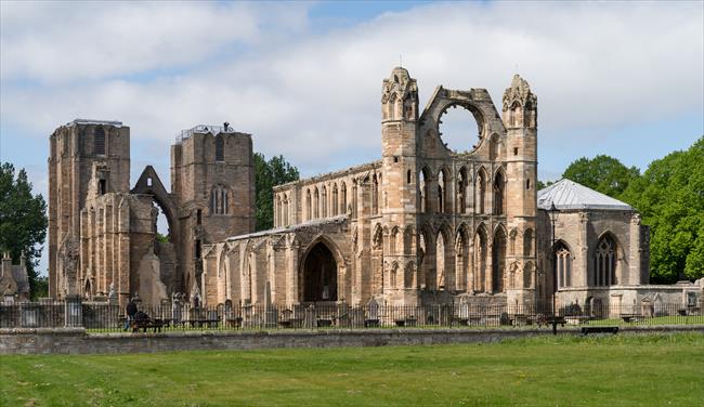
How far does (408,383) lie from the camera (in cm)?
3384

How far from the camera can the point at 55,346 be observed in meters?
47.2

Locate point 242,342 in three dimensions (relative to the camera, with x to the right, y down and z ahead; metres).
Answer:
(-4.05, 5.12, 49.97)

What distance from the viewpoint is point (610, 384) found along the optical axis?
108 feet

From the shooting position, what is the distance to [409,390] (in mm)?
32156

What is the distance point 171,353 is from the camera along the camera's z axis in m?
47.7

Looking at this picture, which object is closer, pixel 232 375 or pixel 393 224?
pixel 232 375

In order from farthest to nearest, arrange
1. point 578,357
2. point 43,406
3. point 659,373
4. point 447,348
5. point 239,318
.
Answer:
point 239,318, point 447,348, point 578,357, point 659,373, point 43,406

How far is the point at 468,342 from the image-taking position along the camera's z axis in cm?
5322

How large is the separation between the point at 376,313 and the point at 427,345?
16.5 meters

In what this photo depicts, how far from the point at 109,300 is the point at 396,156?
18.8 m

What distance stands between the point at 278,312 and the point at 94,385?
41126 mm

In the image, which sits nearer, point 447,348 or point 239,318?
point 447,348

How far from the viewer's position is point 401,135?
7794cm

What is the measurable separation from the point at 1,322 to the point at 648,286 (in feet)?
126

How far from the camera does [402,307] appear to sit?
72.2 meters

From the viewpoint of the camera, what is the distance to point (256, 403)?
2986 centimetres

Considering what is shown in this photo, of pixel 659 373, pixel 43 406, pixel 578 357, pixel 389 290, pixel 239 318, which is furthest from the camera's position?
pixel 389 290

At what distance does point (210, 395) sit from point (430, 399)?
17.0 ft

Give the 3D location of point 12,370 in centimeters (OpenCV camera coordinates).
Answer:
(-982, 484, 3928)

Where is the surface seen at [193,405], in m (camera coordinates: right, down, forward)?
(-3.39, 4.32, 29.05)

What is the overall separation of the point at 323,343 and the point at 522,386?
62.8ft

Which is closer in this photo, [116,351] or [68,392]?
[68,392]
